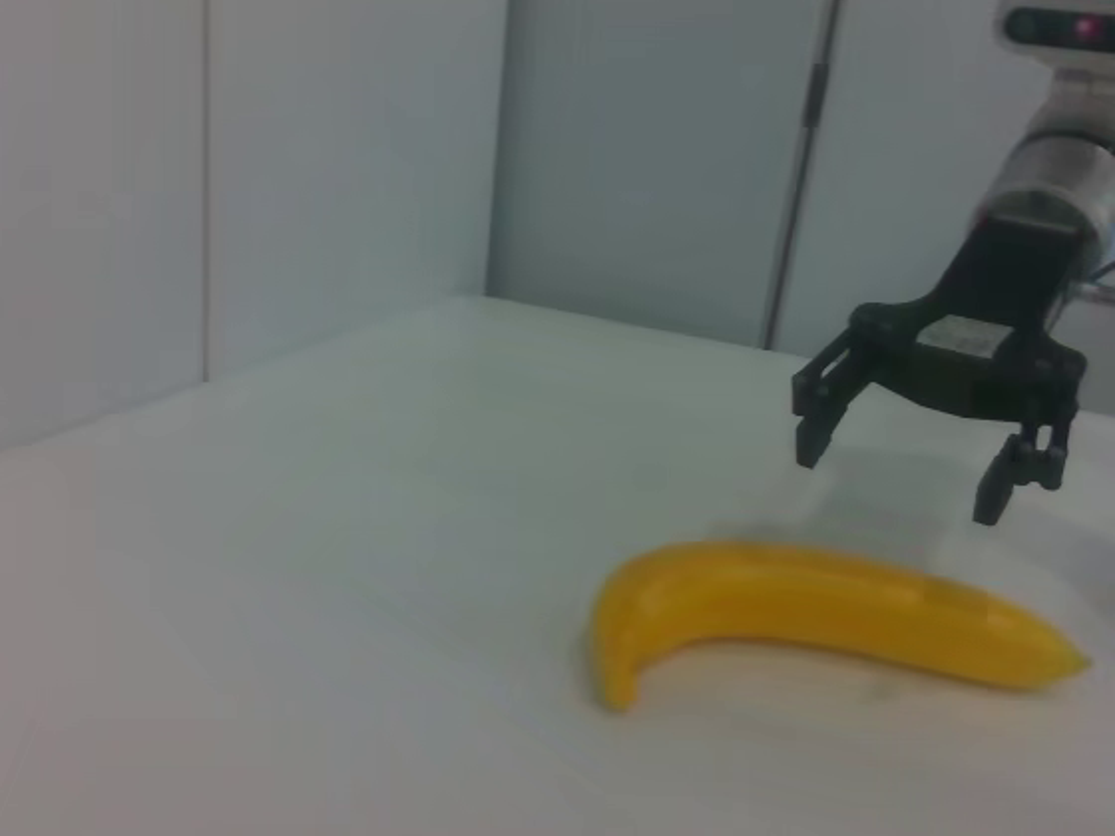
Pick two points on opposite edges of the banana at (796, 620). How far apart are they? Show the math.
True span ≈ 18.1 cm
Endpoints: (593, 630), (1020, 609)
Apparent span = √((1020 − 593)² + (630 − 609)²) = 428 px
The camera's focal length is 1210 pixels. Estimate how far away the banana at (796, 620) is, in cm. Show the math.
Distance = focal length × true span ÷ apparent span = 1210 × 18.1 ÷ 428 = 51.2 cm
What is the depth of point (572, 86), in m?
1.04
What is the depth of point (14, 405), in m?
0.65
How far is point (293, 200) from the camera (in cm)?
82.4
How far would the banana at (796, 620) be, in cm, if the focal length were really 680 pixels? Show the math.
Distance = focal length × true span ÷ apparent span = 680 × 18.1 ÷ 428 = 28.8 cm
